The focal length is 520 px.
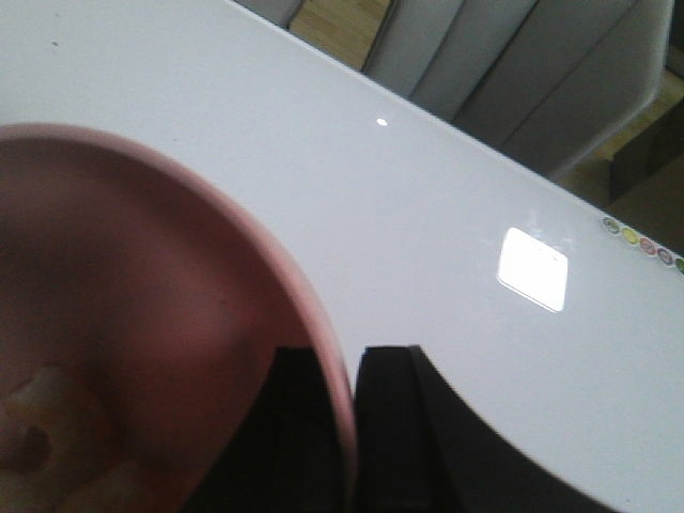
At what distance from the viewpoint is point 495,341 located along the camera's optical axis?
50.9 centimetres

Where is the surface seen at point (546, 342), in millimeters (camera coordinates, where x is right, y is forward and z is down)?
(210, 535, 99)

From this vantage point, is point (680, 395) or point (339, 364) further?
point (680, 395)

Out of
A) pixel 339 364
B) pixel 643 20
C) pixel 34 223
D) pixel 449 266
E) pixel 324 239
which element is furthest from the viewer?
pixel 643 20

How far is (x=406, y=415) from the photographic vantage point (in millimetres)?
95

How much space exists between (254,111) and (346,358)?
10.62 inches

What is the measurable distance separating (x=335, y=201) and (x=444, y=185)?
5.82 inches

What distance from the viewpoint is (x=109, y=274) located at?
0.516 ft

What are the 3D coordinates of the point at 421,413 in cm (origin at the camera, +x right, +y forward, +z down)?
(1.5, 9.4, 3.0)

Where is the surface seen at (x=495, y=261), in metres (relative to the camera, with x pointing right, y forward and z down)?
(0.168, 0.566, 0.018)

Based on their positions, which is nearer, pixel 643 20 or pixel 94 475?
pixel 94 475

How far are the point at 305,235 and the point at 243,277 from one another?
1.096 feet

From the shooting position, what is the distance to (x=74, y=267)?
0.511 feet

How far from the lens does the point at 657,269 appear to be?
26.61 inches

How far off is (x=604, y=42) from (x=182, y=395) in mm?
985

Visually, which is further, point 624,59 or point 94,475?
point 624,59

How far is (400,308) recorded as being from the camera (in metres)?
0.485

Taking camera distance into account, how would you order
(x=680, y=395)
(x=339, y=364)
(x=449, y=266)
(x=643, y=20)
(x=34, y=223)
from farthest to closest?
(x=643, y=20) → (x=680, y=395) → (x=449, y=266) → (x=34, y=223) → (x=339, y=364)

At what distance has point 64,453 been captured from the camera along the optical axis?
0.522 ft

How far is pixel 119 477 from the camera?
16.1cm

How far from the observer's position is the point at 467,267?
54.5 centimetres
